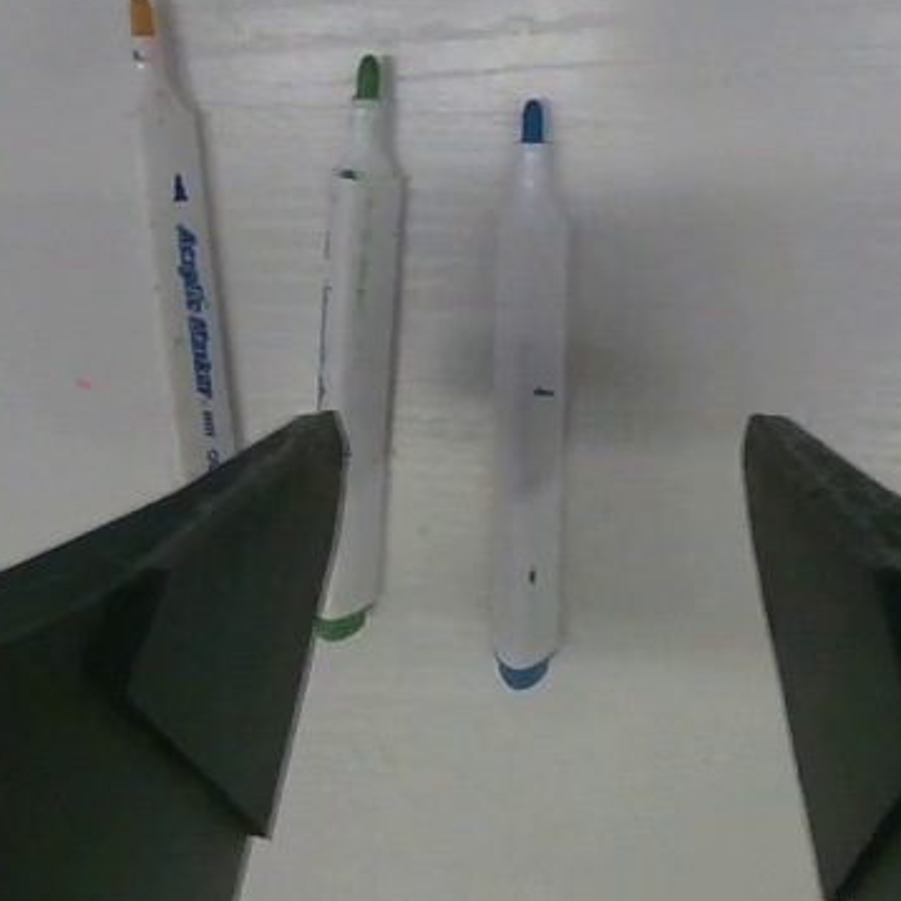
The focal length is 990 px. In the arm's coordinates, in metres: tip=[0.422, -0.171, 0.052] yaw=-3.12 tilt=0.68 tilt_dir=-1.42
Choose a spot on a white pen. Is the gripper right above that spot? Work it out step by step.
White pen: pixel (532, 245)
Spot straight below the gripper: (568, 373)
Gap right in the picture ~ -0.006 m
Gap up in the picture ~ 0.024 m
Picture right, in the arm's axes = (cos(yaw), sin(yaw)) = (cos(-3.12), sin(-3.12)) = (-1.000, -0.022)
Picture up, in the arm's axes = (-sin(yaw), cos(yaw)) = (0.022, -1.000)
Move = gap right * picture right + gap up * picture up = -0.006 * (-1.000, -0.022) + 0.024 * (0.022, -1.000) = (0.007, -0.024) m
Goal = tip + move = (0.422, -0.171) + (0.007, -0.024) = (0.429, -0.195) m
Distance to move = sqrt(0.007**2 + (-0.024)**2) = 0.025 m
Lined up (within 0.02 m)? 0.025 >= 0.02, so no
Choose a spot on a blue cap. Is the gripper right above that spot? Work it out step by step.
Blue cap: pixel (532, 134)
Spot straight below the gripper: (568, 373)
Gap right in the picture ~ -0.006 m
Gap up in the picture ~ 0.043 m
Picture right, in the arm's axes = (cos(yaw), sin(yaw)) = (cos(-3.12), sin(-3.12)) = (-1.000, -0.022)
Picture up, in the arm's axes = (-sin(yaw), cos(yaw)) = (0.022, -1.000)
Move = gap right * picture right + gap up * picture up = -0.006 * (-1.000, -0.022) + 0.043 * (0.022, -1.000) = (0.007, -0.043) m
Goal = tip + move = (0.422, -0.171) + (0.007, -0.043) = (0.429, -0.214) m
Distance to move = sqrt(0.007**2 + (-0.043)**2) = 0.044 m
Lined up (within 0.02 m)? 0.044 >= 0.02, so no
